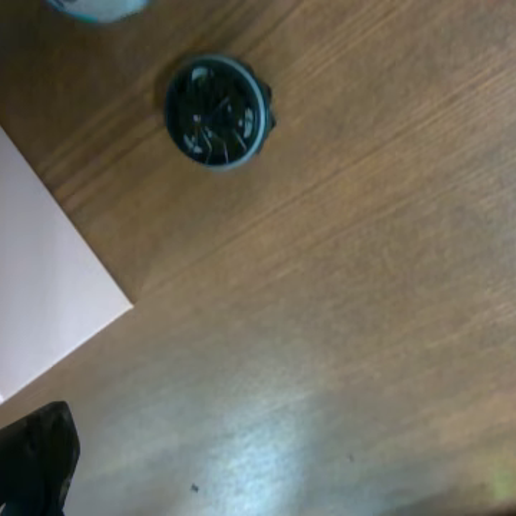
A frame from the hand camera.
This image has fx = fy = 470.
- Across, is the small black wheel bigger than 3 in?
- no
